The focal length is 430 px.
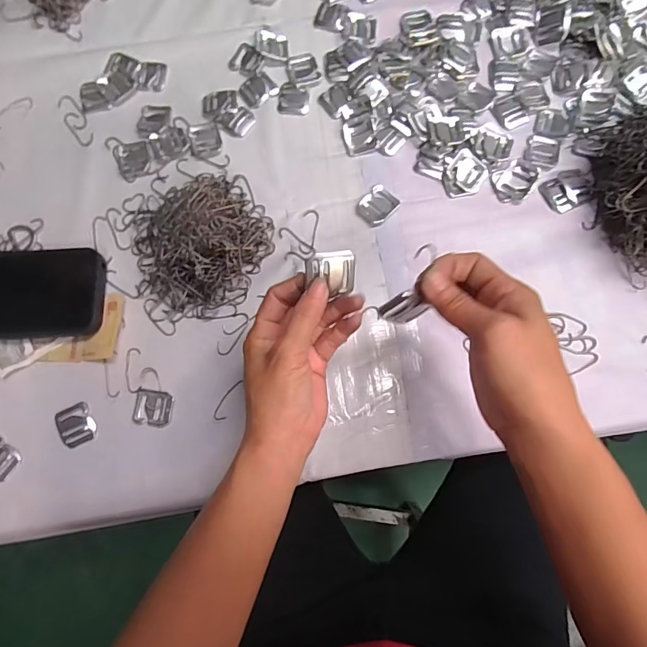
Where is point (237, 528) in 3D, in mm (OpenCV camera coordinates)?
(-53, 129, 260)

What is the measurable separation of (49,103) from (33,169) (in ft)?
0.239

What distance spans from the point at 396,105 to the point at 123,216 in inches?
11.29

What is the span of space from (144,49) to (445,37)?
1.029ft

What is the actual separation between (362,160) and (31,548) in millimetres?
1328

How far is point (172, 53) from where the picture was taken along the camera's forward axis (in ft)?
1.547

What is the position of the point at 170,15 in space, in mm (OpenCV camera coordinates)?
(-166, -331, 491)

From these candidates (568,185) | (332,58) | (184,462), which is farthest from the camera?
(332,58)

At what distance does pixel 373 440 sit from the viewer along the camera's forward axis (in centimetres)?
36.0

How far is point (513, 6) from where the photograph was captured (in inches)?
18.03

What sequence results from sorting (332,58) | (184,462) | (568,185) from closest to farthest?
(184,462) → (568,185) → (332,58)

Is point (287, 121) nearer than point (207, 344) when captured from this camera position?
No

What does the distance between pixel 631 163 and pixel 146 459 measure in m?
0.484

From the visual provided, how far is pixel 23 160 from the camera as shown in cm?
44.6

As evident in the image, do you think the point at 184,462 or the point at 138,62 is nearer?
the point at 184,462

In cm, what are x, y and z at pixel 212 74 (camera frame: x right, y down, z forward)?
(-11.3, -25.3, 45.9)

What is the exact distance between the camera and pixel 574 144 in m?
0.419

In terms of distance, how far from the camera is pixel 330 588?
1.408ft

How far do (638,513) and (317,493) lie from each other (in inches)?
12.67

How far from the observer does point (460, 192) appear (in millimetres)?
410

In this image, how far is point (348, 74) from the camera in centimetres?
44.9

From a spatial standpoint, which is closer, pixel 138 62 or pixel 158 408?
pixel 158 408

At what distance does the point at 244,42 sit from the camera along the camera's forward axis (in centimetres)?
46.4
